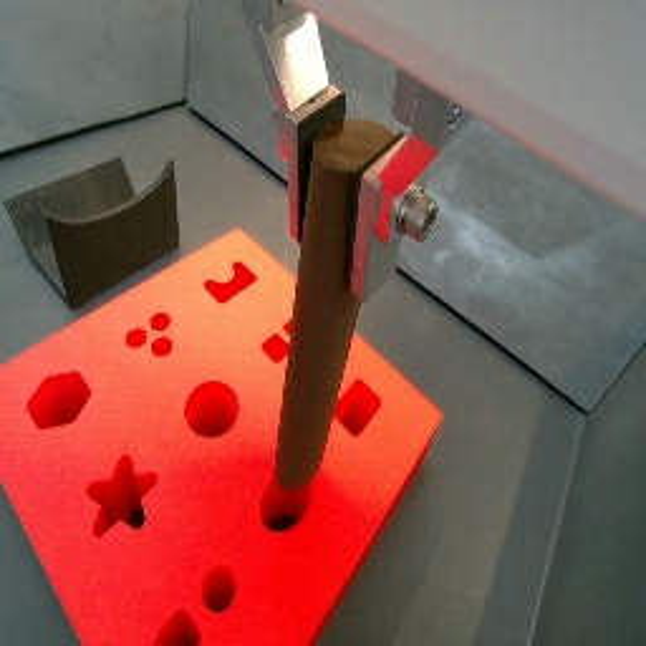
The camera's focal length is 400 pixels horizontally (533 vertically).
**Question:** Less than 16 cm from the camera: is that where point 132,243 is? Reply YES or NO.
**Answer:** NO

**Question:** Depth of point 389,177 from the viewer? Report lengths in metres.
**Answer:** 0.109 m

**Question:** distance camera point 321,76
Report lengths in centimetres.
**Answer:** 13.1 cm

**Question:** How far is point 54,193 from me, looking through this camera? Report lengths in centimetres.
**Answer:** 39.8 cm

